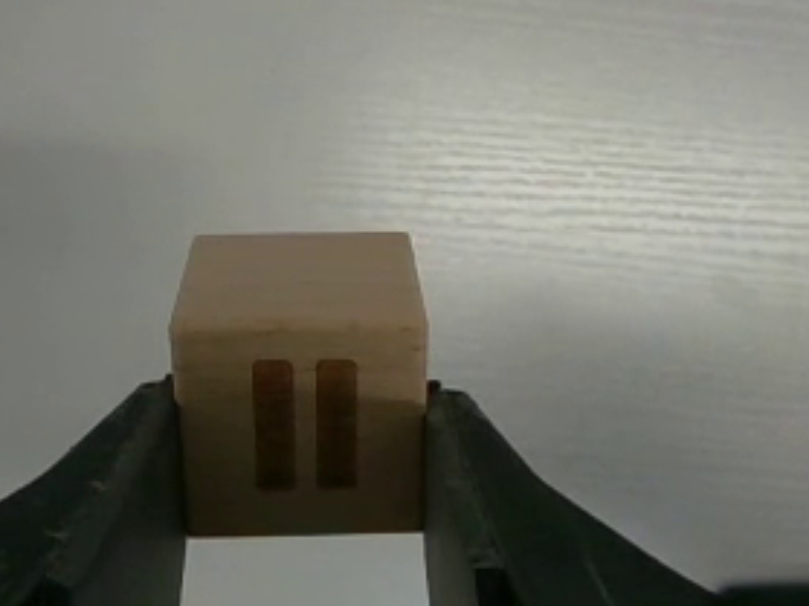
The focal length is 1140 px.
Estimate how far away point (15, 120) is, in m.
0.30
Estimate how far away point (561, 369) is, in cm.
32.4
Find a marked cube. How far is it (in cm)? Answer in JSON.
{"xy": [303, 320], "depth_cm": 13.3}
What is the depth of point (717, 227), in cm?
32.4
